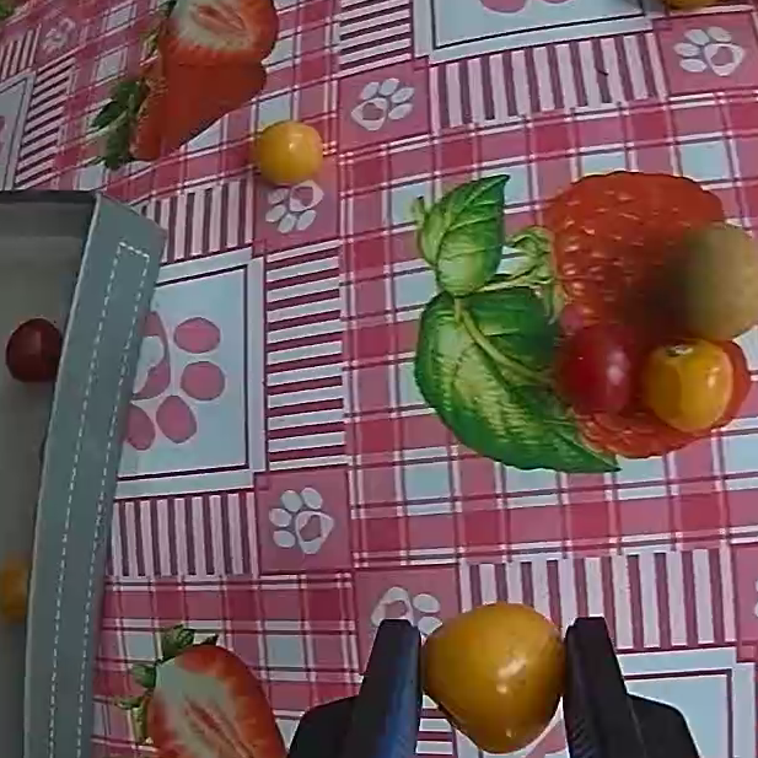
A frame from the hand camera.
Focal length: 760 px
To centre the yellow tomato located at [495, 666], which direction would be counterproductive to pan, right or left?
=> Left.
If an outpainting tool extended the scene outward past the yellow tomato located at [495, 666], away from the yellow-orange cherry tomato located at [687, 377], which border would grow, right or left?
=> Left.
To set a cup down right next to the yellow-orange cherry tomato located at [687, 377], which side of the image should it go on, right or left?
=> Right.
